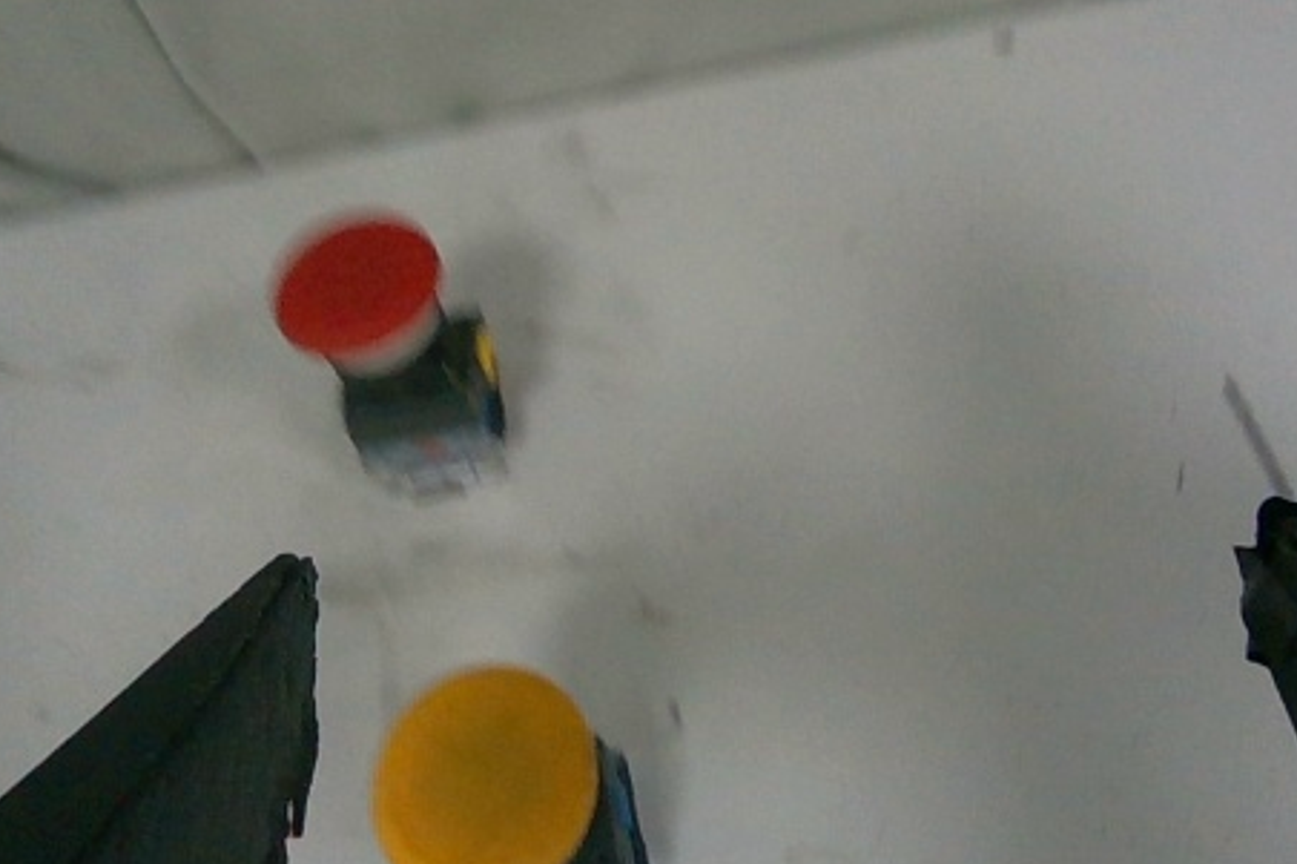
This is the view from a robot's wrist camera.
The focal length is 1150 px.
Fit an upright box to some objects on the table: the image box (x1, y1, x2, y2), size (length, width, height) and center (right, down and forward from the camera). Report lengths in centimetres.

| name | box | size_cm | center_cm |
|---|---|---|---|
| bottle with red cap | [275, 215, 505, 494] | [3.7, 3.0, 7.6] | [-5.5, -1.4, 27.1] |

